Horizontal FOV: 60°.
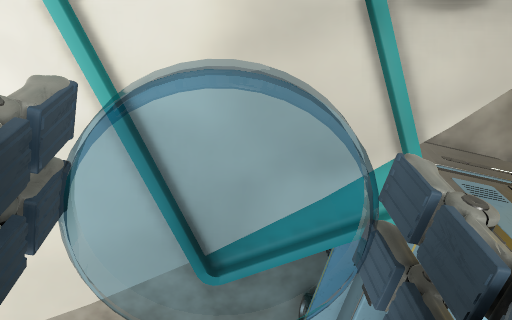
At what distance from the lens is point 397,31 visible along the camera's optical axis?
0.222m

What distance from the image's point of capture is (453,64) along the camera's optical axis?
23.1 centimetres

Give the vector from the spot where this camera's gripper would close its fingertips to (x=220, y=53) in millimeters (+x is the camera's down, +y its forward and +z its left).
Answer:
(-64, 74, 9)

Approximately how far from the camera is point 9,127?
0.100 m

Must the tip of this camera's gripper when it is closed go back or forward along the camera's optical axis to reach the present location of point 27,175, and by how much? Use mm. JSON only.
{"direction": "back", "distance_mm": 39}

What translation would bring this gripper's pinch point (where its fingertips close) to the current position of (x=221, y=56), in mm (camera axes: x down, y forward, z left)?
(-62, 74, 9)

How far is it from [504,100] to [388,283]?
124.4 centimetres

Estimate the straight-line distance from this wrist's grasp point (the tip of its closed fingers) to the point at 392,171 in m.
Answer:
0.056

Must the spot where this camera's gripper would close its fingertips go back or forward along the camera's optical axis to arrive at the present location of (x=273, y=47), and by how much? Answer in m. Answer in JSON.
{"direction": "forward", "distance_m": 0.074}

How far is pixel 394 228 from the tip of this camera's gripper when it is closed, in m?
0.062

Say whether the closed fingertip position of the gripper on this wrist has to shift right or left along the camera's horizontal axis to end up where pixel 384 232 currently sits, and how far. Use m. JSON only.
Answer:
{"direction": "right", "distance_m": 0.054}

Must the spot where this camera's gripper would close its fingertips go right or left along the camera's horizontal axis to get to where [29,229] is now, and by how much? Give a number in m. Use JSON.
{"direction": "left", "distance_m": 0.057}

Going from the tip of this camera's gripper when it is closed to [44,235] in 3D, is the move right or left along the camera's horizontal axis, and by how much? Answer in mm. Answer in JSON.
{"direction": "left", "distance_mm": 56}

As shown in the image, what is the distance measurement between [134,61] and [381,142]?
0.140 metres

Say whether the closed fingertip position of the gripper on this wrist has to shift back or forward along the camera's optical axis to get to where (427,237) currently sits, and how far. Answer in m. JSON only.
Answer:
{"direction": "back", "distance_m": 0.023}

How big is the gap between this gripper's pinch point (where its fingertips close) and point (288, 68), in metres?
0.100

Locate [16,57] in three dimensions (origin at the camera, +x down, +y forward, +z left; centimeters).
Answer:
(-5.1, 21.7, 11.8)

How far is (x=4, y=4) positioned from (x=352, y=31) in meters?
0.167

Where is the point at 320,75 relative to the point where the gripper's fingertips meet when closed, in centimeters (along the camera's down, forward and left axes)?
(-5.4, 8.1, -4.2)

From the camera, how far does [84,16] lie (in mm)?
211
